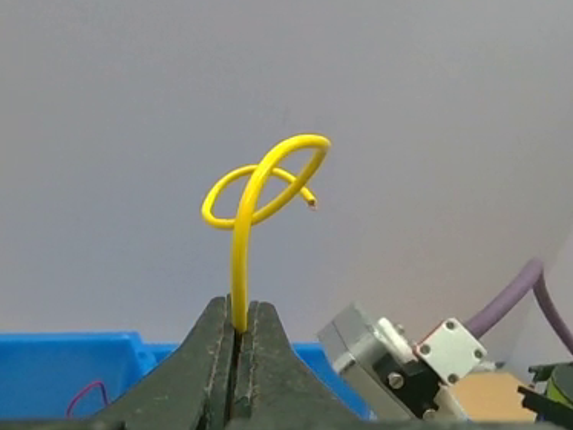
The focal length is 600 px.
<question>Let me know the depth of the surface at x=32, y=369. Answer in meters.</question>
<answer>About 0.502 m.</answer>
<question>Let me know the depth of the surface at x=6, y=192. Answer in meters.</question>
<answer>About 0.559 m.</answer>
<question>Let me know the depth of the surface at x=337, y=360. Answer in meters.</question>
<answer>About 0.232 m.</answer>
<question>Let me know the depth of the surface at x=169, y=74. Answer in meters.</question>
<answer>About 0.582 m.</answer>
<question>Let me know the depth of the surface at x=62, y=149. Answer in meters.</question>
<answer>About 0.566 m.</answer>
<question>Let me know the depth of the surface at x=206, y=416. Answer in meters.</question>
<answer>About 0.077 m.</answer>
